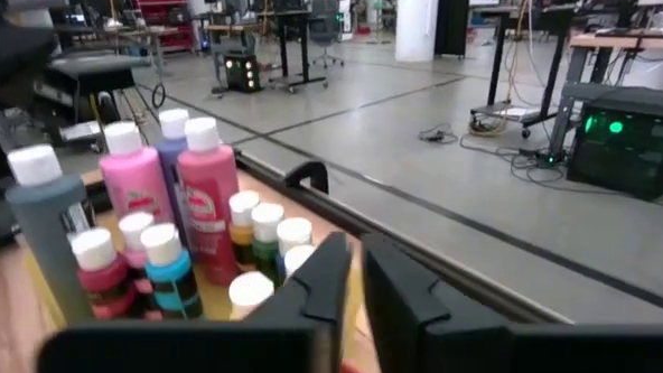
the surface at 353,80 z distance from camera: 17.1 ft
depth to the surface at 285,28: 15.4 ft
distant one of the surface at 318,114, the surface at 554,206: the surface at 318,114
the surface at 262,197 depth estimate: 1.8 ft
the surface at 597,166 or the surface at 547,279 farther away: the surface at 597,166
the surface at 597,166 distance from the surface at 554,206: 1.6 ft
